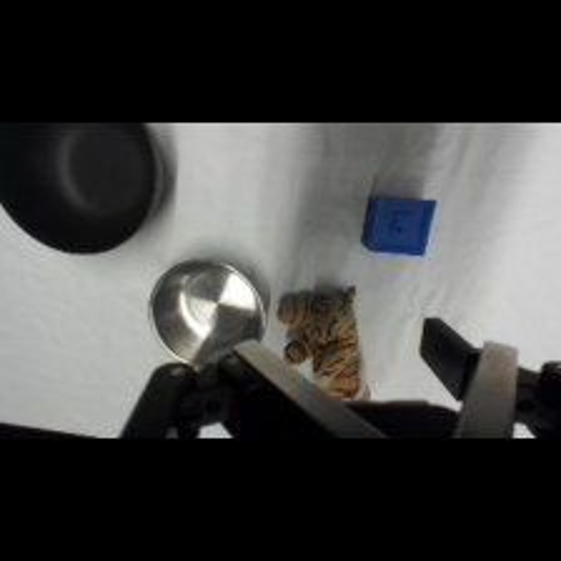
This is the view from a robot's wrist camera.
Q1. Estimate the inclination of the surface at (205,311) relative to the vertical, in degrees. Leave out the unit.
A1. 89

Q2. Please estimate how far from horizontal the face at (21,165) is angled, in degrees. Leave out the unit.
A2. 59

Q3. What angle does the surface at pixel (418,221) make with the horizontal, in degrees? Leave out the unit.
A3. 2

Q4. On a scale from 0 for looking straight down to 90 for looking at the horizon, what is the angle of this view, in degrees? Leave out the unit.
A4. 15

